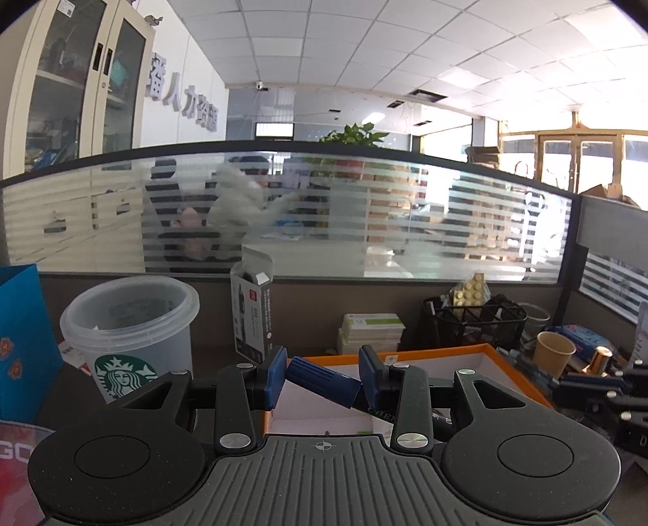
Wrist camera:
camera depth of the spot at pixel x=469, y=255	20.3 inches
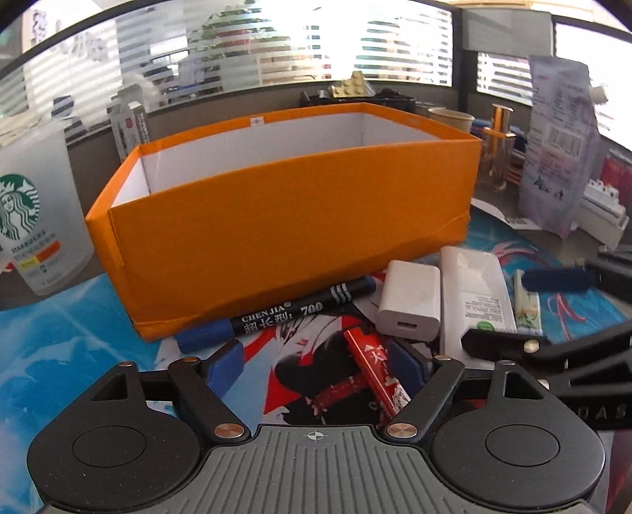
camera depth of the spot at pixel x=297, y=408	5.9 inches
